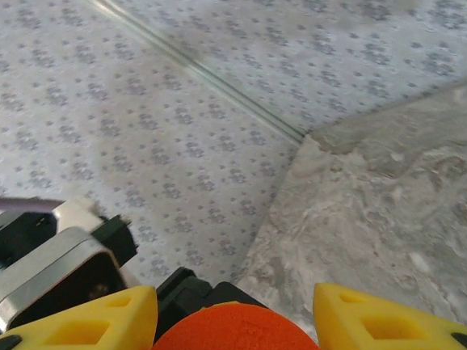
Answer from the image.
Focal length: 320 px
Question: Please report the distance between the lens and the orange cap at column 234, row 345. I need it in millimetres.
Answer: about 73 mm

